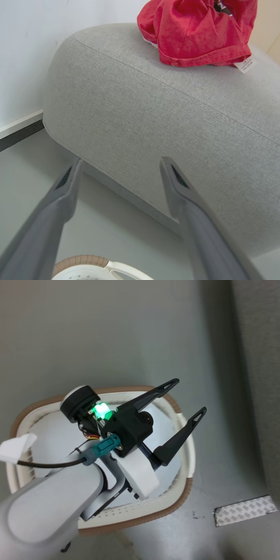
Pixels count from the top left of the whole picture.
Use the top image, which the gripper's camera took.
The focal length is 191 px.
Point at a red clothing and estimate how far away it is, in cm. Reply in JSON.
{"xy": [194, 34], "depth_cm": 27.6}
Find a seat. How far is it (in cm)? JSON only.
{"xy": [198, 128], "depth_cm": 28.1}
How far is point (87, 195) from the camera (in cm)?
47.9
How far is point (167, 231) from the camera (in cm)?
45.7
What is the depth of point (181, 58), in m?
0.29
